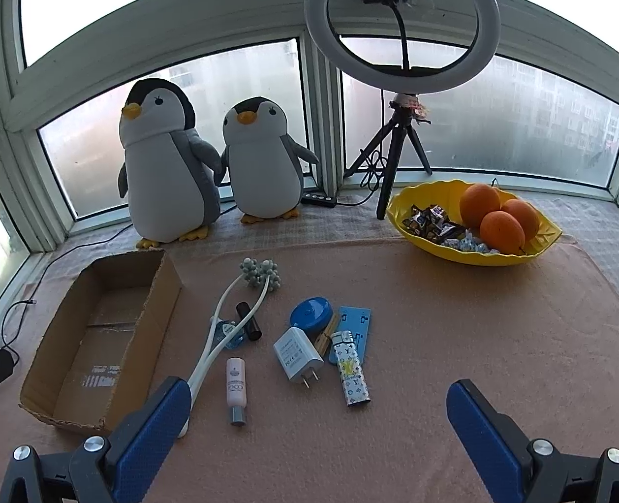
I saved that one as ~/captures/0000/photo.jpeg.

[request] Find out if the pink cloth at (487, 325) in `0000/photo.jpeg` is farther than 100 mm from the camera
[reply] Yes.
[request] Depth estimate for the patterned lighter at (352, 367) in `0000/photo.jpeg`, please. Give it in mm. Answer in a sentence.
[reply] The z-distance from the camera to the patterned lighter at (352, 367) in `0000/photo.jpeg` is 283 mm.
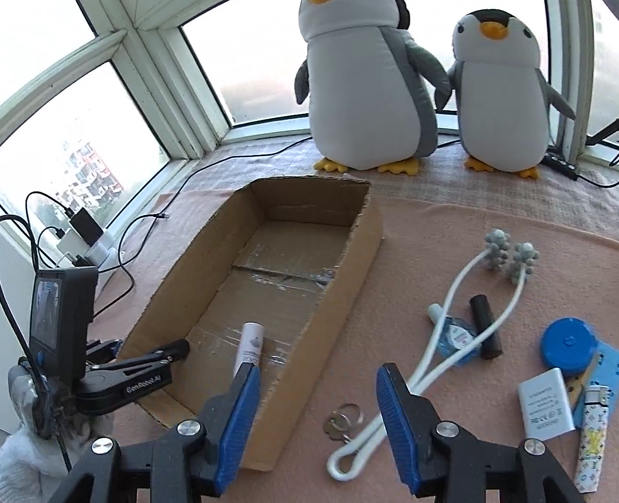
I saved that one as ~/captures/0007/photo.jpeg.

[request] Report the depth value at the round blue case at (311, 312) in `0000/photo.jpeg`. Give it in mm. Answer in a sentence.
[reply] The distance between the lens and the round blue case at (311, 312) in `0000/photo.jpeg` is 336 mm.
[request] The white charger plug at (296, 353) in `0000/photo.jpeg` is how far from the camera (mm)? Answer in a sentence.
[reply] The estimated depth of the white charger plug at (296, 353) in `0000/photo.jpeg` from the camera is 285 mm.
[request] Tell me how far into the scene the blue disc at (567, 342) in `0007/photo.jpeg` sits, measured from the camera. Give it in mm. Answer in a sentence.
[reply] The z-distance from the camera to the blue disc at (567, 342) in `0007/photo.jpeg` is 161 mm.
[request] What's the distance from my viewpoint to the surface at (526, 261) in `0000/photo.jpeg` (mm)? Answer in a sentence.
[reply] The estimated depth of the surface at (526, 261) in `0000/photo.jpeg` from the camera is 357 mm.
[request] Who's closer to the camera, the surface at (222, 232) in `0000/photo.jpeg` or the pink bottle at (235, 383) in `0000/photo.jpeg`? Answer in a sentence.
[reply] Of the surface at (222, 232) in `0000/photo.jpeg` and the pink bottle at (235, 383) in `0000/photo.jpeg`, the lower depth value goes to the pink bottle at (235, 383) in `0000/photo.jpeg`.
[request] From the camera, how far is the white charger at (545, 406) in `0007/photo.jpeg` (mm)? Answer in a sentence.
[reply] The white charger at (545, 406) in `0007/photo.jpeg` appears at a camera distance of 134 mm.
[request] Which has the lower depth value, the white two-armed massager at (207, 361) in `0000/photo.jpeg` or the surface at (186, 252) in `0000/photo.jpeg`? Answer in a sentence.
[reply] Checking the white two-armed massager at (207, 361) in `0000/photo.jpeg` against the surface at (186, 252) in `0000/photo.jpeg`, the one with less depth is the white two-armed massager at (207, 361) in `0000/photo.jpeg`.
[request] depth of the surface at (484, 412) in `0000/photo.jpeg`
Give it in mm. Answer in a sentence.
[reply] The surface at (484, 412) in `0000/photo.jpeg` sits 72 mm from the camera.
